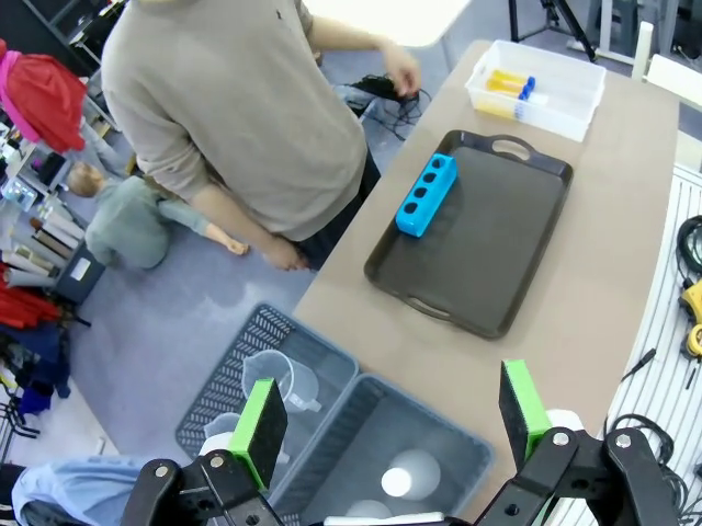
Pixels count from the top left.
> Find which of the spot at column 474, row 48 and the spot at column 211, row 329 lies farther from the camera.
the spot at column 211, row 329
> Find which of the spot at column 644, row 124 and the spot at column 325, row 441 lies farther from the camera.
the spot at column 644, row 124
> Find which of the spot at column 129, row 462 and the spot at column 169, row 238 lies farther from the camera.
the spot at column 169, row 238
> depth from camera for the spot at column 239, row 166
~73.8 centimetres
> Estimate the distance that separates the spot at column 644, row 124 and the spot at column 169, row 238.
~251.2 centimetres
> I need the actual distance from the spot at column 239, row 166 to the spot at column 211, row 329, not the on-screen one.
~146.6 centimetres
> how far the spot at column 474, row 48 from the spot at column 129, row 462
~190.0 centimetres
